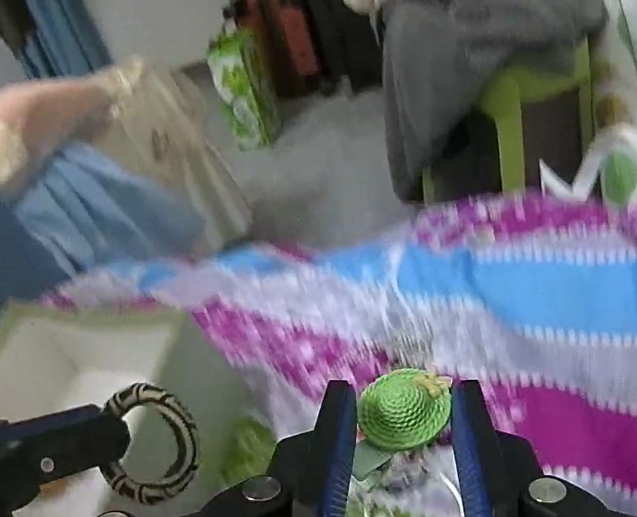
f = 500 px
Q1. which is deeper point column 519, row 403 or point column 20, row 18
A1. point column 20, row 18

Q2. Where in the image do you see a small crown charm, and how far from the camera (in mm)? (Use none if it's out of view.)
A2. none

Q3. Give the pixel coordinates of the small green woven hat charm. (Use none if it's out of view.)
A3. column 403, row 409

